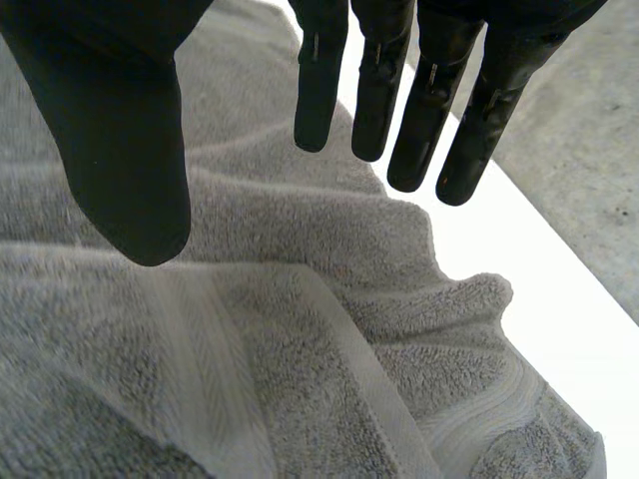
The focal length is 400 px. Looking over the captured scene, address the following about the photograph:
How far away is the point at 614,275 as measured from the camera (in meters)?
0.515

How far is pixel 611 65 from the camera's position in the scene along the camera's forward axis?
49.0 centimetres

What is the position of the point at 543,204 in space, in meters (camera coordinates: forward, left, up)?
(0.566, -0.330, 0.047)

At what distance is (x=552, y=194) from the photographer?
55.7cm

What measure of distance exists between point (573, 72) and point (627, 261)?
260mm

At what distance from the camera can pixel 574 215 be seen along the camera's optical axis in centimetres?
54.0

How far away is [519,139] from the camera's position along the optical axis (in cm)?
57.9

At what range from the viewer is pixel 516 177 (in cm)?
58.9

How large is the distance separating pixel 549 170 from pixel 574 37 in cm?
17.4

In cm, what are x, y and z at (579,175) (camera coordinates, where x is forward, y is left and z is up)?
(53.0, -35.8, 8.3)

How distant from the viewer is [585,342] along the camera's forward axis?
0.444 m

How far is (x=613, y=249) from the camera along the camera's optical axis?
1.682 ft

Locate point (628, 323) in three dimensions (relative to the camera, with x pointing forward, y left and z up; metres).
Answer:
(0.495, -0.398, -0.112)

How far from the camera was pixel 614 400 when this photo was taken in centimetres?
41.2

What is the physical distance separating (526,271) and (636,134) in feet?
0.729
